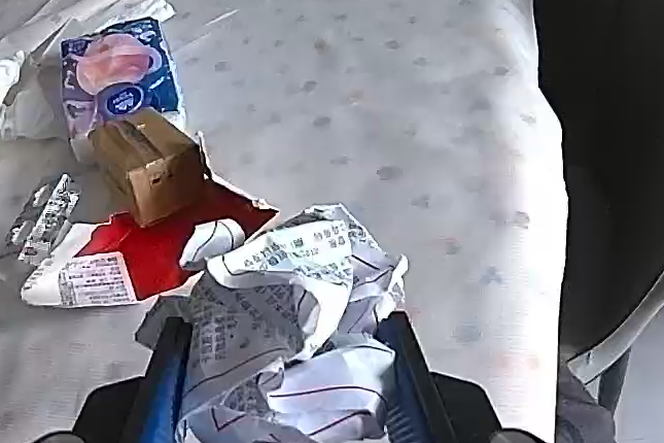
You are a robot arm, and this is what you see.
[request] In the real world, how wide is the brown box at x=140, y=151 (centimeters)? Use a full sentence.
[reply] A gripper closing on the brown box at x=140, y=151 needs an opening of about 3.4 centimeters.
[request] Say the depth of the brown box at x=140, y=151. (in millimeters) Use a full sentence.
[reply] From the viewpoint of this photo, the brown box at x=140, y=151 is 241 millimeters away.
